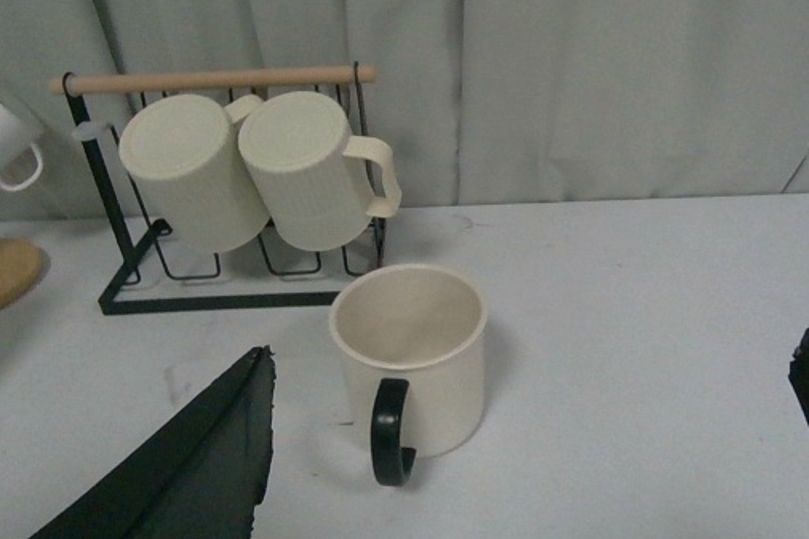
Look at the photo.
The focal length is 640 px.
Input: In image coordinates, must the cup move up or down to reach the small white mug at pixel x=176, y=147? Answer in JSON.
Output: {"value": "up"}
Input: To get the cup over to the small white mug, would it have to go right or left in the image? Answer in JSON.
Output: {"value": "left"}
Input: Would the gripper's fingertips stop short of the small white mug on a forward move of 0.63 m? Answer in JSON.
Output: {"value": false}
